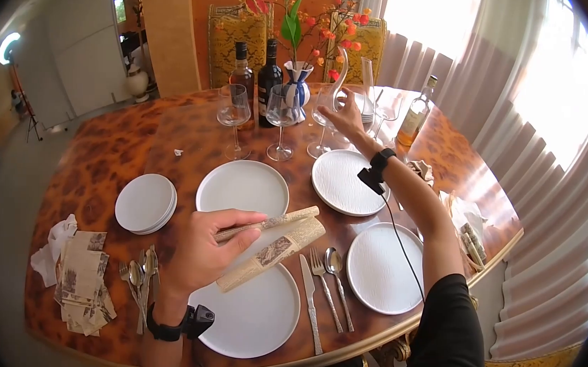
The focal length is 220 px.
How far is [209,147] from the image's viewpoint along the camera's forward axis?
65.4 centimetres

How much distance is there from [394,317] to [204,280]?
420 millimetres

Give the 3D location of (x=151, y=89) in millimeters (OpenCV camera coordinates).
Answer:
(-1912, -1282, 2307)

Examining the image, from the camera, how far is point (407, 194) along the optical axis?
366 millimetres

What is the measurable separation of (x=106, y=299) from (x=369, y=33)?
6.337 ft

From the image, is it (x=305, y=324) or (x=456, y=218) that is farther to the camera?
(x=456, y=218)

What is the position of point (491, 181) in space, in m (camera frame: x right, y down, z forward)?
(1.487, -0.021, 1.140)

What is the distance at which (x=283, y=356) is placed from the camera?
32.1 cm

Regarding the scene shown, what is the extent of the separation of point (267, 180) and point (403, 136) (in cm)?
55.1

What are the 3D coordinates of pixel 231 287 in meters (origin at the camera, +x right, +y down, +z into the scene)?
(-0.068, 0.115, 0.216)

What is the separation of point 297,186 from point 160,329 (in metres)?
0.473

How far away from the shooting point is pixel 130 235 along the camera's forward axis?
1.413 ft

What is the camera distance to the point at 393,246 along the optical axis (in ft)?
1.600

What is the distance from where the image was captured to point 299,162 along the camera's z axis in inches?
26.01

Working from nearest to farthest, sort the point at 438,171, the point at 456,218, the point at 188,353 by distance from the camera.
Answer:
the point at 188,353 < the point at 456,218 < the point at 438,171

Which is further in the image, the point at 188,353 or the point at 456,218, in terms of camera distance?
the point at 456,218

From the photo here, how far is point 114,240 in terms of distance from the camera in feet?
1.356

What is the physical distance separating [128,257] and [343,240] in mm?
529

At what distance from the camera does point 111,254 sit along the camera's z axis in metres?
0.386

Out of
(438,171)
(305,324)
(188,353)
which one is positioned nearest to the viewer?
(188,353)

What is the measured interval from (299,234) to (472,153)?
111.5cm

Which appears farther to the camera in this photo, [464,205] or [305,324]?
[464,205]

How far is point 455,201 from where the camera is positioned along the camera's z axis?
605 mm
